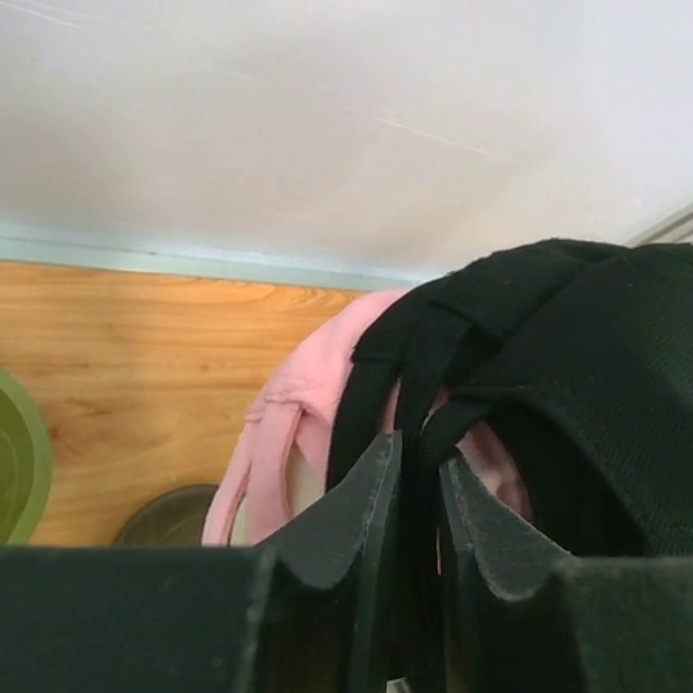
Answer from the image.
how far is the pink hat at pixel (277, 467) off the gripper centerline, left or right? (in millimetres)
42 mm left
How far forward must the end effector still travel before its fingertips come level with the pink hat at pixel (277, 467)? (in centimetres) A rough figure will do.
Approximately 1 cm
